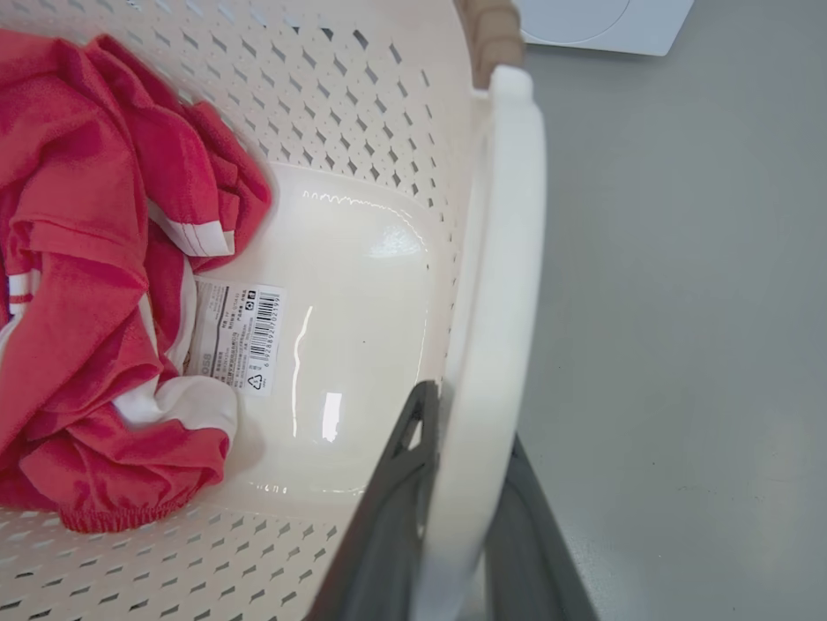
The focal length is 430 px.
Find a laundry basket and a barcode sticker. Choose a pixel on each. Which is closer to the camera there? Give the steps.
Laundry basket: pixel (389, 129), depth ≈ 16.4 cm
Barcode sticker: pixel (232, 355), depth ≈ 21.4 cm
Compare the depths: 16.4 < 21.4
Closer: laundry basket
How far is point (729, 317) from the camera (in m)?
0.211
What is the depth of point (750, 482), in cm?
20.1
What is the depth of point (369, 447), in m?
0.208
